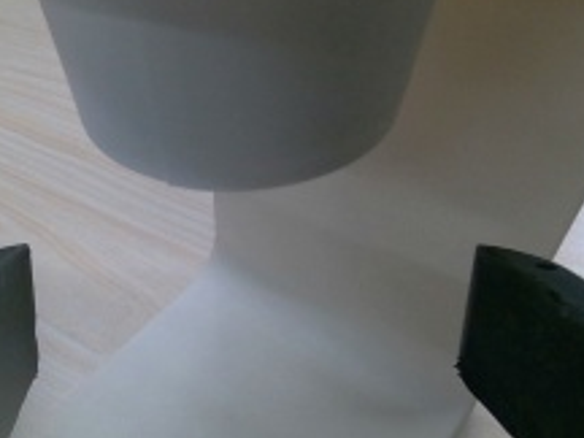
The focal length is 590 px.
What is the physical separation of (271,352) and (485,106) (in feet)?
0.352

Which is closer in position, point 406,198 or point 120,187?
point 406,198

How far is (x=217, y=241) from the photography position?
0.738ft

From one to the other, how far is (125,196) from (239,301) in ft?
0.309

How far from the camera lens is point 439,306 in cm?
19.0

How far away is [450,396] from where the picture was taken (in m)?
0.198

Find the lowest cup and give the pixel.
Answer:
(239,82)

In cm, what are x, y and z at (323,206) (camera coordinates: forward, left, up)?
(18.9, -0.9, 0.4)

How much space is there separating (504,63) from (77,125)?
0.250 metres

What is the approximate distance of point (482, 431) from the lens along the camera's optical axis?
20.2 cm

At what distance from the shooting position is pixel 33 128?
0.322 metres

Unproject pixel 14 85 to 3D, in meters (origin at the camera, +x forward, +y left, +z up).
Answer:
(0.360, 0.179, 0.087)

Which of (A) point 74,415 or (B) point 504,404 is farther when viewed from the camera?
(A) point 74,415

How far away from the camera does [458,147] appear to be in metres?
0.158

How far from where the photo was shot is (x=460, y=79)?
14.7 cm

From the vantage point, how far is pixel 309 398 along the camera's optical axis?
0.639 ft

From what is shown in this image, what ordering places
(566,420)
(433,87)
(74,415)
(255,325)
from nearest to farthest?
(566,420), (433,87), (74,415), (255,325)

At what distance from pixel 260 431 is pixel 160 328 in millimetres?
54
